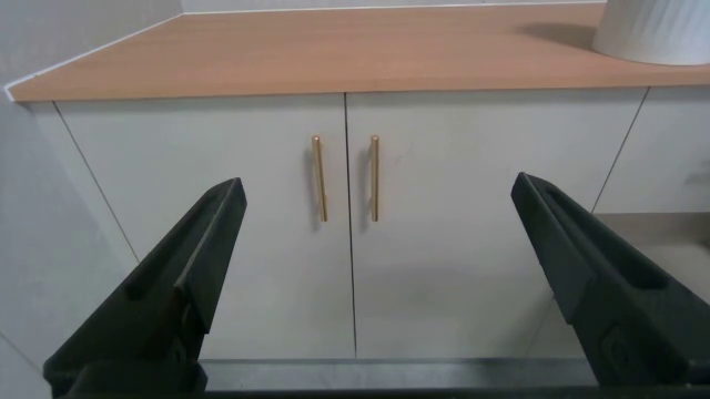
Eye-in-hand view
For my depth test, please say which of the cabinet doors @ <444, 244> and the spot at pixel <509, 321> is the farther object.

The spot at pixel <509, 321>

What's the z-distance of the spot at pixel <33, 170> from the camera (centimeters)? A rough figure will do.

51 cm

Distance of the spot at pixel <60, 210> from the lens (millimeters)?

545 mm

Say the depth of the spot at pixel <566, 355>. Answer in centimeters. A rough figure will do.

84 cm

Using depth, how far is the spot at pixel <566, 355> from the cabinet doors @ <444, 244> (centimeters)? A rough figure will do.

50 cm

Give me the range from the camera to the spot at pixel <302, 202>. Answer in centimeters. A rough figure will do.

57 cm

